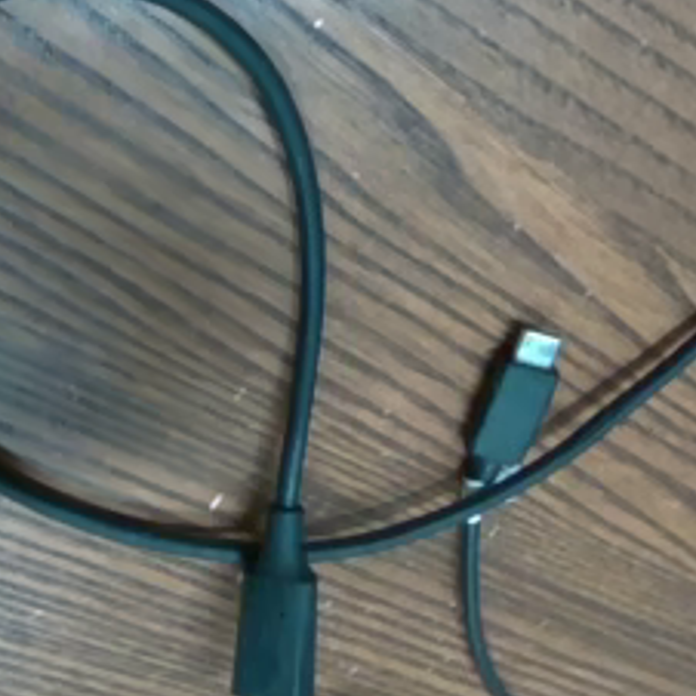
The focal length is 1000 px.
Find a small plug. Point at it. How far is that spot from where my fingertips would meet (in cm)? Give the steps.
Where the fingertips would meet: at (300, 661), depth ≈ 9.5 cm
Small plug: at (278, 586), depth ≈ 19.1 cm
Ahead = object depth - fingertip depth = 19.1 - 9.5 = 9.6 cm
Right of the fingertips ≈ -0.5 cm
Down from the fingertips ≈ 2.0 cm
Distance = √(ahead² + right² + down²) = √(9.6² + (-0.5)² + 2.0²) = 9.8 cm
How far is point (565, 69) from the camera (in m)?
0.173
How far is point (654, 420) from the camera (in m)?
0.217
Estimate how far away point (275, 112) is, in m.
0.157
